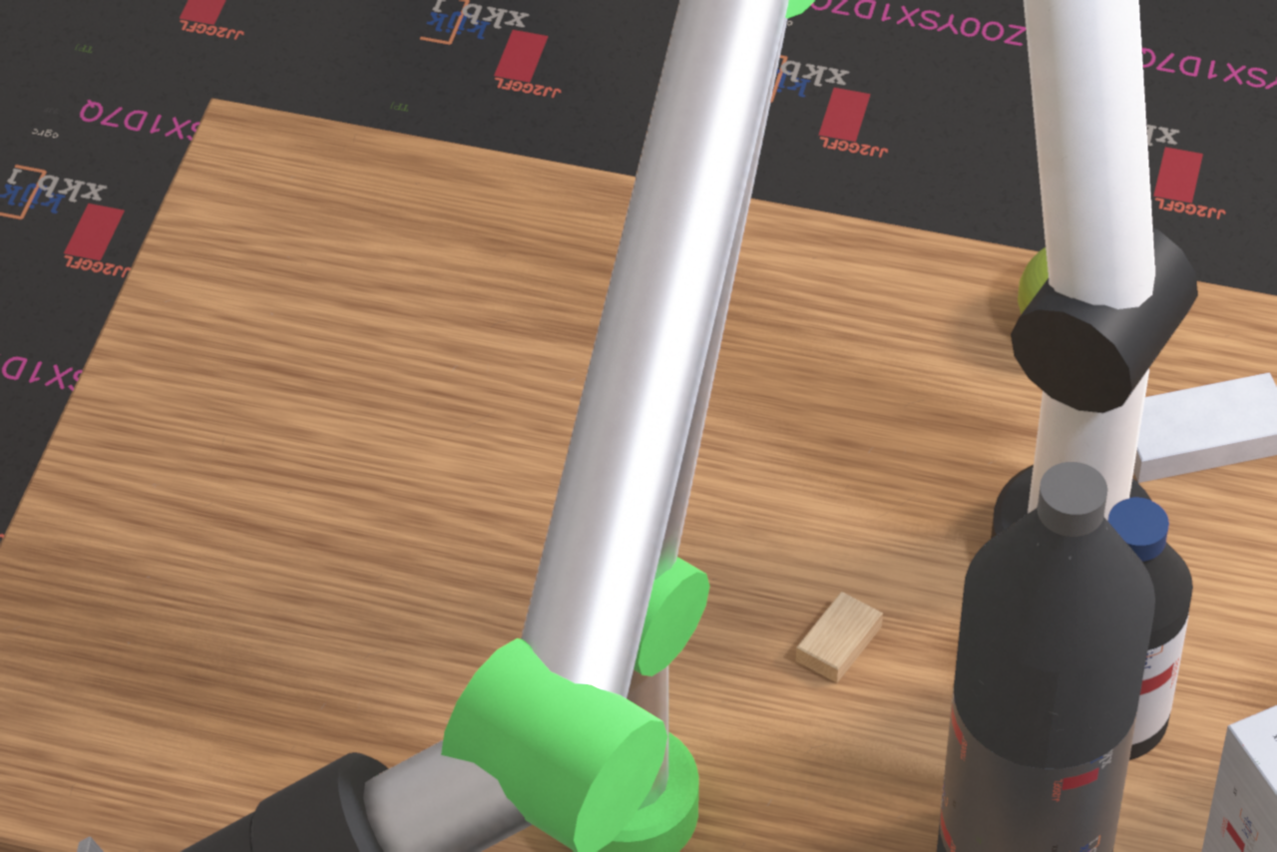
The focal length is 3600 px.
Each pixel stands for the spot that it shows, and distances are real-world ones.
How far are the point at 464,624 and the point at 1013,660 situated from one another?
1.319 feet

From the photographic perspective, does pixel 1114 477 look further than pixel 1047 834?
Yes

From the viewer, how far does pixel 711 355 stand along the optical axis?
1.607m

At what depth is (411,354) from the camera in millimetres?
2057

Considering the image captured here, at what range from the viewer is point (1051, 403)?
1.844 metres

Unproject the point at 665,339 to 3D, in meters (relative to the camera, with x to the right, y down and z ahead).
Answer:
(0.010, -0.033, 1.371)

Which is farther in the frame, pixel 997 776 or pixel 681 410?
pixel 997 776

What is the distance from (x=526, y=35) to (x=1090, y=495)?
6.058 ft

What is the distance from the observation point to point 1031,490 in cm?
191.9

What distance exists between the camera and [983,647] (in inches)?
64.72

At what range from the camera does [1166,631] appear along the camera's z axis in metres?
1.794

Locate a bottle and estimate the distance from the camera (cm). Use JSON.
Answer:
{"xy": [1047, 678], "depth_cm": 163.2}

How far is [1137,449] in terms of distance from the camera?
1982 millimetres

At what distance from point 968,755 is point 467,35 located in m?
1.765

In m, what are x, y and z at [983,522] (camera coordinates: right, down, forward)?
(0.189, 0.053, 1.976)

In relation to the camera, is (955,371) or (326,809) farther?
(955,371)

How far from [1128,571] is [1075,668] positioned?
5.0cm

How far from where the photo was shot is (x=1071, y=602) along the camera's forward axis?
161.3cm
